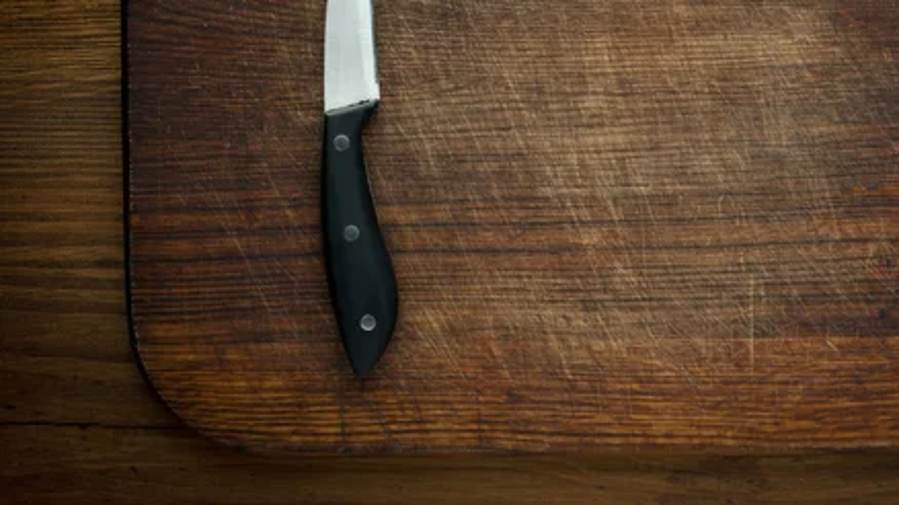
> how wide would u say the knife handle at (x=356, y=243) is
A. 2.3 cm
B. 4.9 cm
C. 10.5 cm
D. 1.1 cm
A
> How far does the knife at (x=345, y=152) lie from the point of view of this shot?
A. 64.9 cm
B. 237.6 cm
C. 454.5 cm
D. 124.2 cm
A
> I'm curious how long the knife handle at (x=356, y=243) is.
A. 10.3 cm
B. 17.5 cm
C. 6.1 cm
A
